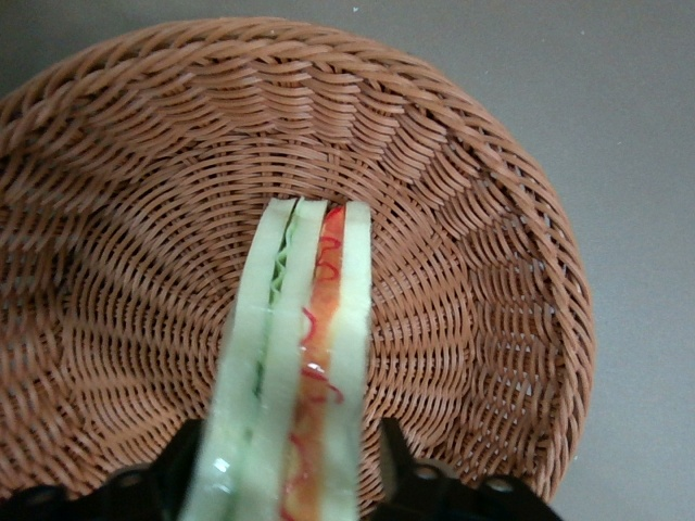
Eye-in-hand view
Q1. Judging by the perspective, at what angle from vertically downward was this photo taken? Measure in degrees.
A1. 10

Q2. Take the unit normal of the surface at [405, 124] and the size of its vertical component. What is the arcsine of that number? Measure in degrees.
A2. 47

